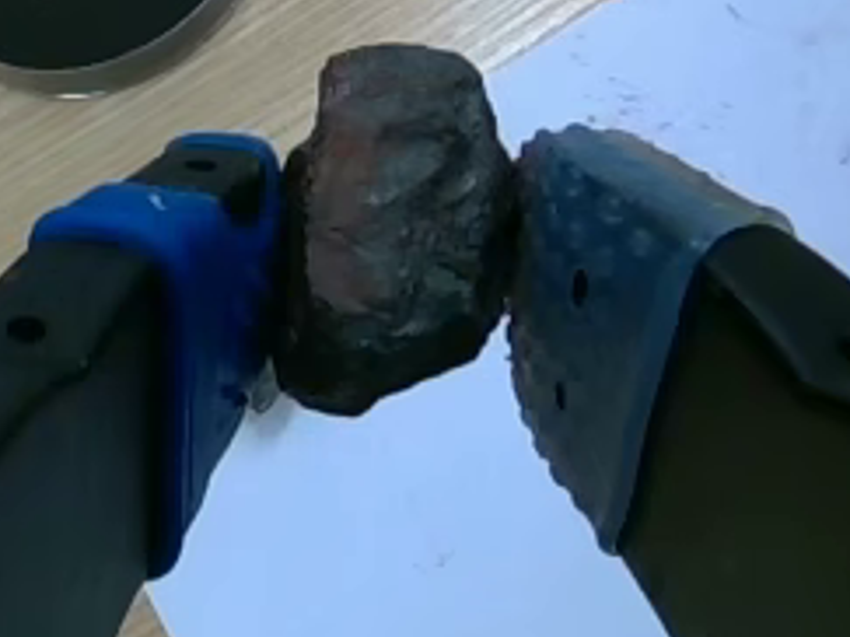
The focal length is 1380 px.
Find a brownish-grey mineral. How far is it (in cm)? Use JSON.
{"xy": [407, 183], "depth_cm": 14.0}
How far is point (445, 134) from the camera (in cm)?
14.1
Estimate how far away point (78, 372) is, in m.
0.100
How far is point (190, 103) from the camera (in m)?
0.337
